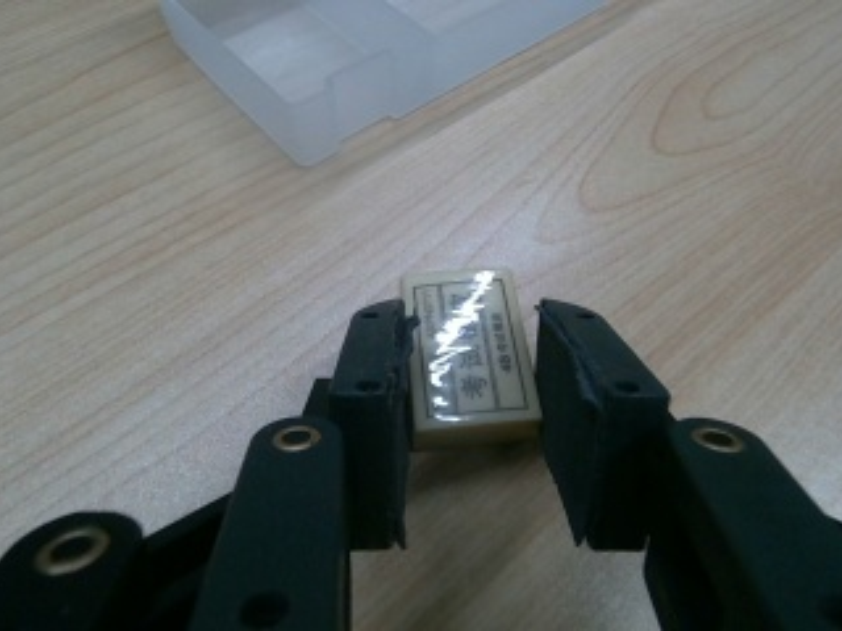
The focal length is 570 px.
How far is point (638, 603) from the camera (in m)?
0.095
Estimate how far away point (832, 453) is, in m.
0.108
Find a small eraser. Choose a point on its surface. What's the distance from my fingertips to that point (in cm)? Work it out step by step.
Where the fingertips would meet: pixel (464, 353), depth ~ 11.4 cm
Small eraser: pixel (474, 400), depth ~ 8.9 cm
Forward = object depth - fingertip depth = 8.9 - 11.4 = -2.5 cm
Right of the fingertips ~ 0.0 cm
Down from the fingertips ~ 0.6 cm
Distance = sqrt(forward**2 + right**2 + down**2) = sqrt((-2.5)**2 + 0.0**2 + 0.6**2) = 2.6 cm
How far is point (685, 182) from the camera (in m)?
0.143
